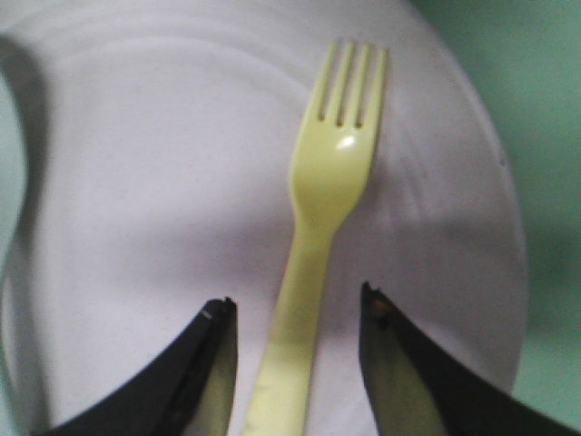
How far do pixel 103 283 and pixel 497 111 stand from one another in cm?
14.8

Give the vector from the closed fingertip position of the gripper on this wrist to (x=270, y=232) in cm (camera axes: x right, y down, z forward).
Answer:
(-0.9, -2.3, 3.9)

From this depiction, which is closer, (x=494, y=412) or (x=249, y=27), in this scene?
(x=494, y=412)

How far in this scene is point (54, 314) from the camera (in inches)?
6.41

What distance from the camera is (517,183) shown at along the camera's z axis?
149 mm

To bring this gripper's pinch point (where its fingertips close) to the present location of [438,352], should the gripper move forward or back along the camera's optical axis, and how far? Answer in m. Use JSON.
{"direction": "back", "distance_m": 0.033}

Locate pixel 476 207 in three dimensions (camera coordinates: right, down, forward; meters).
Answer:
(0.061, 0.000, 0.146)

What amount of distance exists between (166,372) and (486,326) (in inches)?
4.40

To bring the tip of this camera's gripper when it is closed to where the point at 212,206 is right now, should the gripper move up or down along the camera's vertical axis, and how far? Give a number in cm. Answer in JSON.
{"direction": "up", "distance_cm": 3.2}

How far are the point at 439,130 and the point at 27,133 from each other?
139 mm

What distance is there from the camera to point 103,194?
0.158 meters

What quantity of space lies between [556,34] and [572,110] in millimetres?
25

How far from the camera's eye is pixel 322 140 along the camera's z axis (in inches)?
5.64

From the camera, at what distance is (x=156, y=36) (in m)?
0.151

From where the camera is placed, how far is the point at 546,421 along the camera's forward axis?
62mm

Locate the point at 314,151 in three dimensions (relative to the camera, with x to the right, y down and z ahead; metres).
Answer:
(0.009, -0.018, 0.144)

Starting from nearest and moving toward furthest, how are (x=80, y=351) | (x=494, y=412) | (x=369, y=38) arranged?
(x=494, y=412) < (x=369, y=38) < (x=80, y=351)

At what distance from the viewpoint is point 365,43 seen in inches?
5.60

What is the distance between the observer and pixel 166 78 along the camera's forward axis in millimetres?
153

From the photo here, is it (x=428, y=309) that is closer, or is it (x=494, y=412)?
(x=494, y=412)

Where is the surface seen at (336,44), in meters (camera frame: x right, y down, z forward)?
(0.016, -0.052, 0.143)

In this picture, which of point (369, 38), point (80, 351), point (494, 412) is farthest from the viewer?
point (80, 351)

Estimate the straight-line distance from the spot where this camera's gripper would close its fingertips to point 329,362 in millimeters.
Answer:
49

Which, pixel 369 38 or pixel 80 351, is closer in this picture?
pixel 369 38

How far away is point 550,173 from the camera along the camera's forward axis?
148 millimetres

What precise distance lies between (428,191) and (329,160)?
0.116 feet
